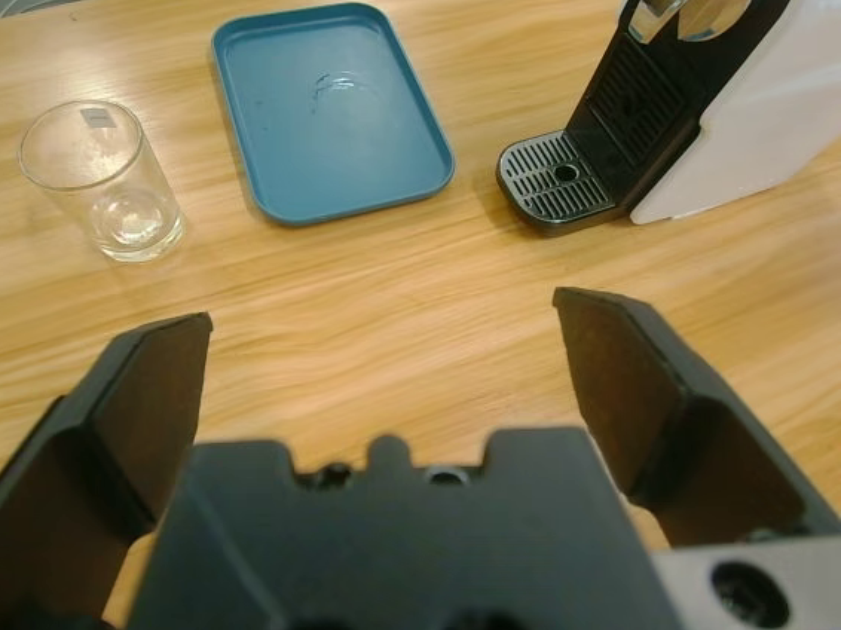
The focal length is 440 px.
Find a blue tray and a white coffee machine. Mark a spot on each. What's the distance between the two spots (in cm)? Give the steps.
Blue tray: pixel (341, 138), depth ≈ 38.0 cm
White coffee machine: pixel (710, 101), depth ≈ 25.1 cm
Offset across the image ≈ 22.7 cm
Depth offset = 38.0 − 25.1 = 12.9 cm
Straight-line distance = √(offset across the image² + depth offset²) = √(22.7² + 12.9²) = 26.1 cm
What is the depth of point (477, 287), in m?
0.34
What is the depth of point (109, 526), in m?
0.08
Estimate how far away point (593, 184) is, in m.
0.35
